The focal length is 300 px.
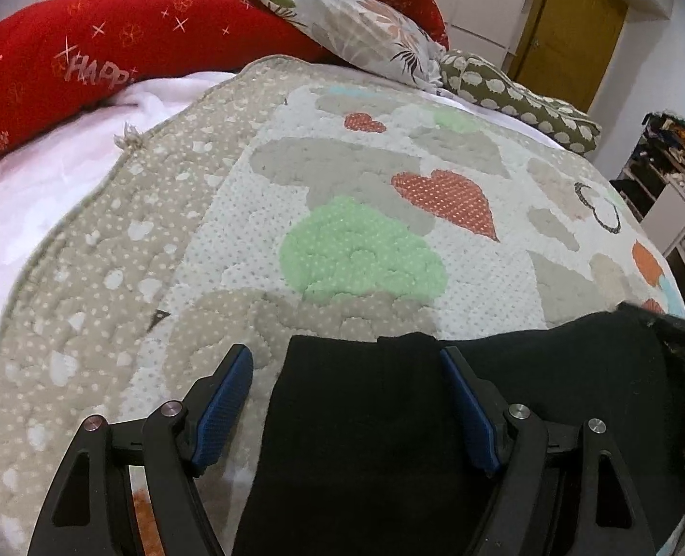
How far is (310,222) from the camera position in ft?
0.589

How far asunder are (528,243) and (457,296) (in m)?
0.110

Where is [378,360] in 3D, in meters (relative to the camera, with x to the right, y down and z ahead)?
(0.015, 0.033, 0.116)

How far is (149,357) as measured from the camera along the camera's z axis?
0.360 feet

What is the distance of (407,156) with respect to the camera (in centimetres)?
26.4

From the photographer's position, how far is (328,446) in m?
0.093

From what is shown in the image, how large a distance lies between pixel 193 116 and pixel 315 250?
0.661ft

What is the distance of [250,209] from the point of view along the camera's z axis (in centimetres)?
17.8

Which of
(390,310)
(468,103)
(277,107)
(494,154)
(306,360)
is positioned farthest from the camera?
(468,103)

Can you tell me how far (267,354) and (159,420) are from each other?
63 mm

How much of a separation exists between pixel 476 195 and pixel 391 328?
6.74 inches

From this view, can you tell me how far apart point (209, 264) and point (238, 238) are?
24mm

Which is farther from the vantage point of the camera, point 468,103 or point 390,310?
point 468,103

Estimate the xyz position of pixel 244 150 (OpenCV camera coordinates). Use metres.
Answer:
(-0.080, -0.104, 0.219)

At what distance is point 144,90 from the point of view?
0.301 meters

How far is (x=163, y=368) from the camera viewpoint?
0.108 m

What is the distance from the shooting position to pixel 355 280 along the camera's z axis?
158mm

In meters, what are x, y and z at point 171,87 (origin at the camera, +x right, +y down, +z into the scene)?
(-0.240, -0.268, 0.303)

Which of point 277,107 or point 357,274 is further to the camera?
point 277,107

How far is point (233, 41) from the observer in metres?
0.344

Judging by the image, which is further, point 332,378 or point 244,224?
point 244,224

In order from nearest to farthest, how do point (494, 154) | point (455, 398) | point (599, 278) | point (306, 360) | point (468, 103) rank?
point (455, 398)
point (306, 360)
point (599, 278)
point (494, 154)
point (468, 103)

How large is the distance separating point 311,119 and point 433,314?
0.233 metres
